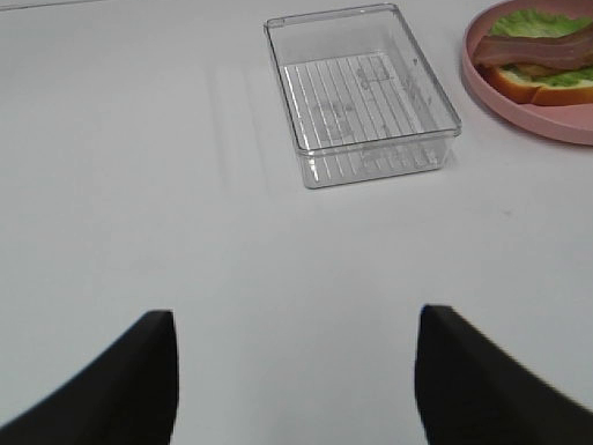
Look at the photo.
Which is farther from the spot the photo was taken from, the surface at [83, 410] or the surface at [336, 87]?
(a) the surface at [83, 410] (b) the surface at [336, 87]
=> (b)
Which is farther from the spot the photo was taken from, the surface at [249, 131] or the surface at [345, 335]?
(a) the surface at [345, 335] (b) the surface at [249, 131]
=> (b)
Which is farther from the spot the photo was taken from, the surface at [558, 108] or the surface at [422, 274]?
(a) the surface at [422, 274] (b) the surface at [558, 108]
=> (b)
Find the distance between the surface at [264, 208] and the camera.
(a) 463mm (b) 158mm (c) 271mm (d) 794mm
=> (a)
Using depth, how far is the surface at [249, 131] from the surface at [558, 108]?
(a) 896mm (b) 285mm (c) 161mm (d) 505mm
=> (b)
